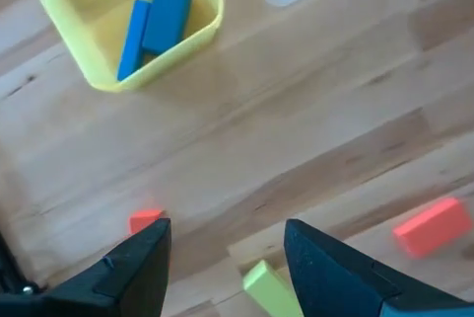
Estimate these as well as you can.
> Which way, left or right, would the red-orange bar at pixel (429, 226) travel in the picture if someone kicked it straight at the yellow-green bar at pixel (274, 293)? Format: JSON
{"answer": "left"}
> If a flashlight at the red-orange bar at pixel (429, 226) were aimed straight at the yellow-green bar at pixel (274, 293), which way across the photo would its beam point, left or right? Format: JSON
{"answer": "left"}
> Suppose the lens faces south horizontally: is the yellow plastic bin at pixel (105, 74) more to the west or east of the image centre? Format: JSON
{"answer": "east"}
